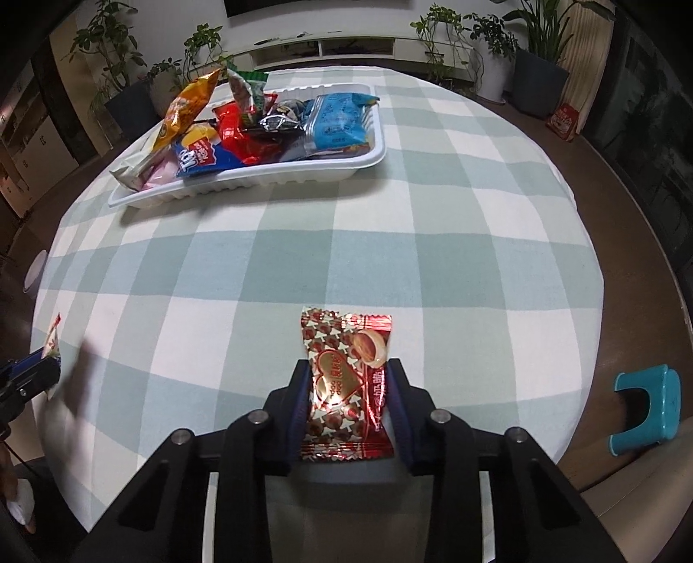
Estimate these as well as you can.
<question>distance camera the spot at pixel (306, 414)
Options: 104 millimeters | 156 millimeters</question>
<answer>104 millimeters</answer>
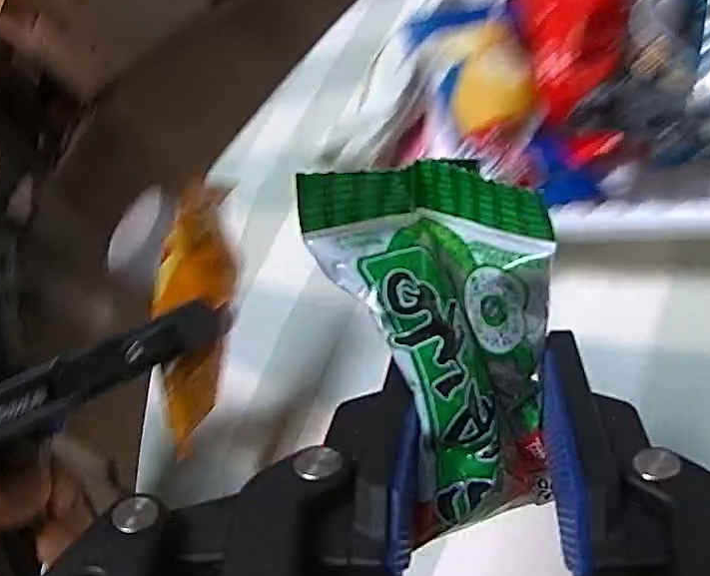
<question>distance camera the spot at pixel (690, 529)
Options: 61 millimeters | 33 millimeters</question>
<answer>61 millimeters</answer>
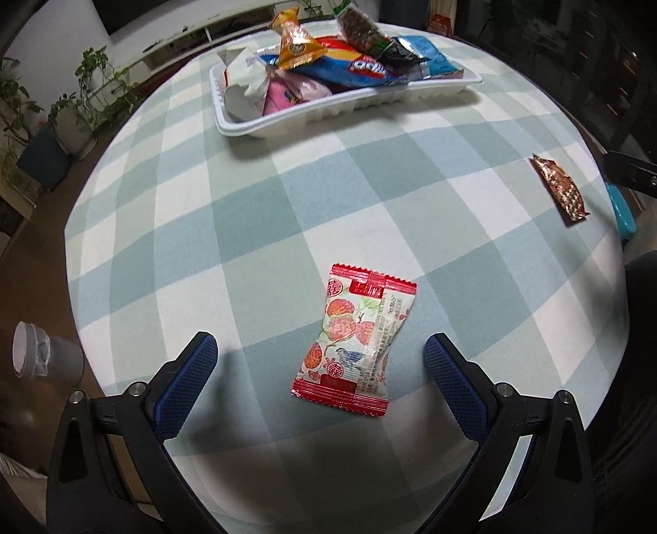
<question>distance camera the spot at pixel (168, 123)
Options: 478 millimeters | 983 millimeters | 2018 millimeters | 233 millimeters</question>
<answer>233 millimeters</answer>
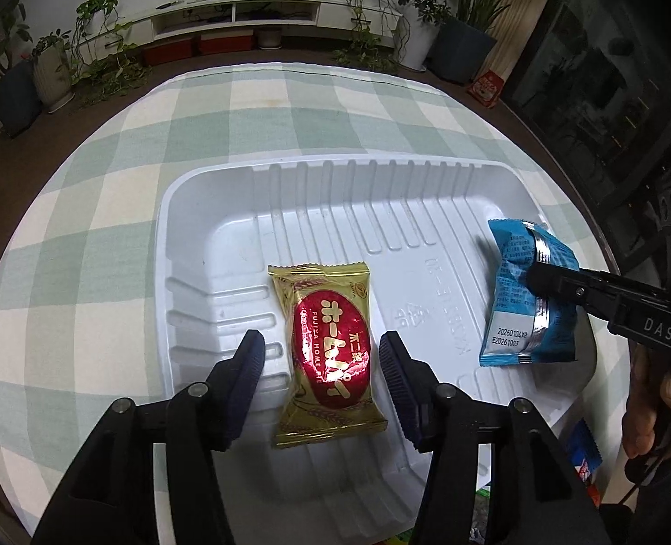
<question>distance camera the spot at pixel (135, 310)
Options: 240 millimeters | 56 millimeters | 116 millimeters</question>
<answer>116 millimeters</answer>
